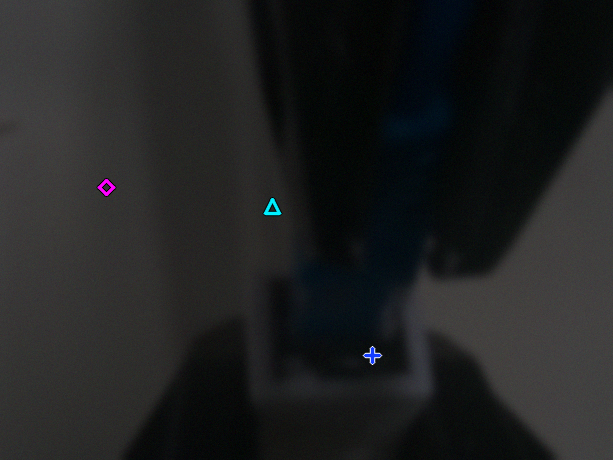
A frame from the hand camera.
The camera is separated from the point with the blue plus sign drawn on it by 7.1 centimeters.
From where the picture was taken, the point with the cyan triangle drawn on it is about 12.5 centimeters away.
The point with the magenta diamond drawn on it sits 12.4 centimeters from the camera.
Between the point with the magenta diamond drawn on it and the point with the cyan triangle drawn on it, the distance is 3.4 centimeters.
